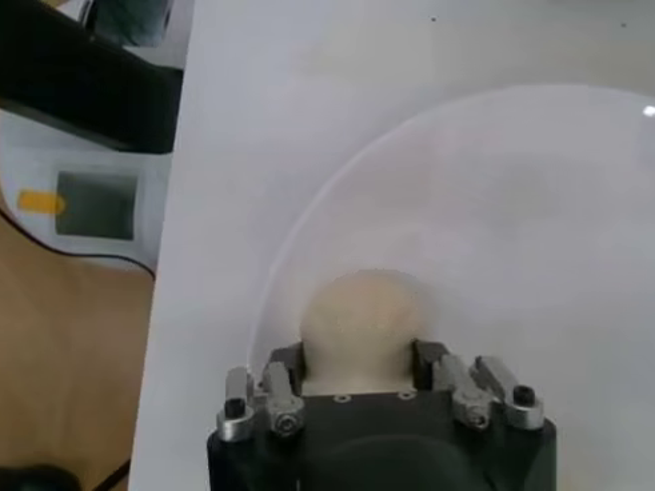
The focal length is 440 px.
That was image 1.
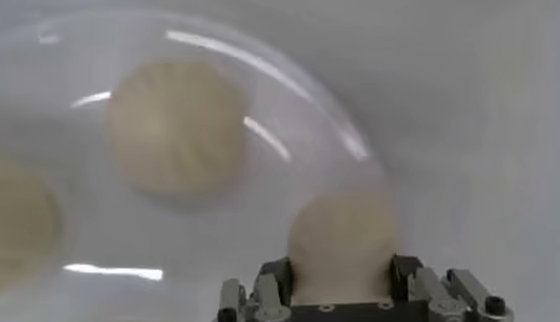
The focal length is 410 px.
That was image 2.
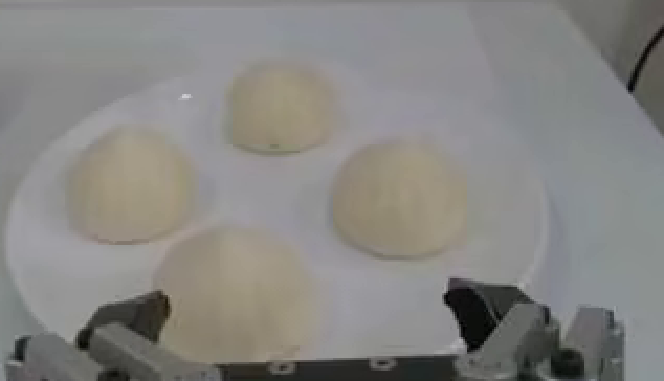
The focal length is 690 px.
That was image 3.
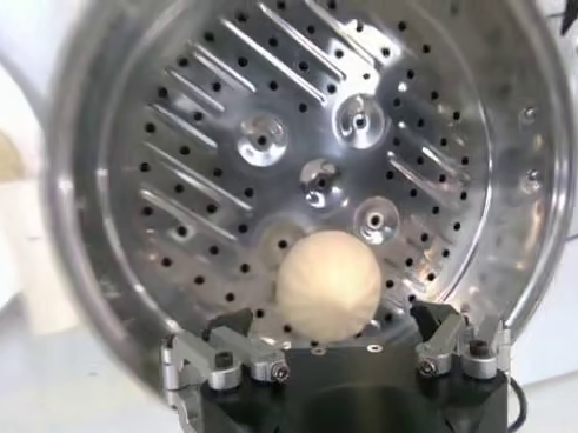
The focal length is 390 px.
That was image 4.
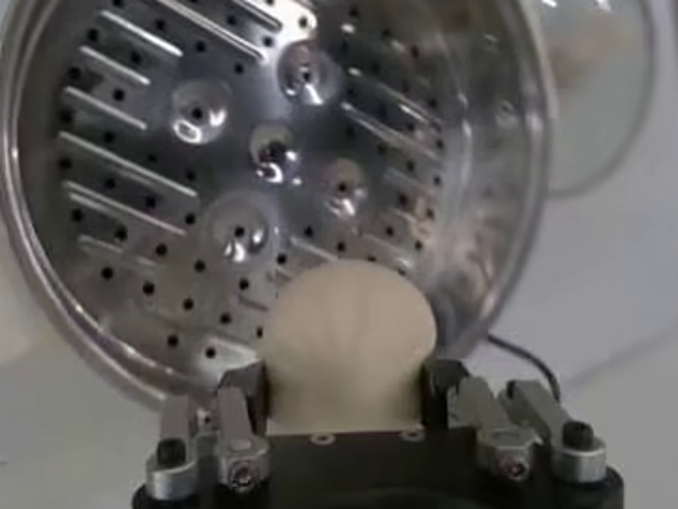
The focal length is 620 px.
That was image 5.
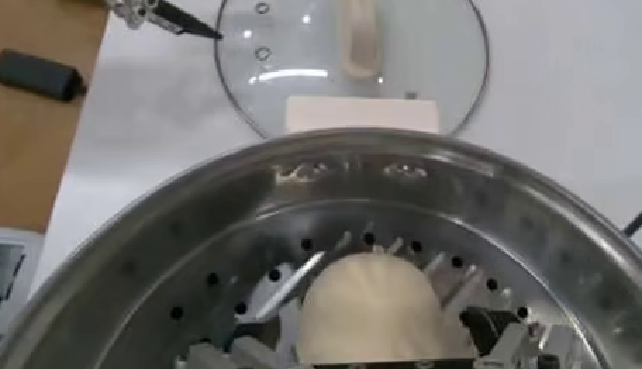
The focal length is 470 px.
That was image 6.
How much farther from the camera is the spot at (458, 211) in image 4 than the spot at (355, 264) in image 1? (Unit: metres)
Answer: 0.063 metres.
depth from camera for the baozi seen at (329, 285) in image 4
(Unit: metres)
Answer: About 0.235 metres.
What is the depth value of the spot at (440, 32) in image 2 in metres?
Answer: About 0.314 metres.
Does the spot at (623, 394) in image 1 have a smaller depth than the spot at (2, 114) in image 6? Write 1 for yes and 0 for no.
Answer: 1
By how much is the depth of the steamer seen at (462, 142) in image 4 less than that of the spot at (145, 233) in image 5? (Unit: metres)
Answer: 0.052 metres.
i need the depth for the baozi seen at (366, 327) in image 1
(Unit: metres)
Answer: About 0.225 metres.
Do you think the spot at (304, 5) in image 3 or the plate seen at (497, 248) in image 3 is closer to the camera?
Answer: The plate seen at (497, 248) in image 3.
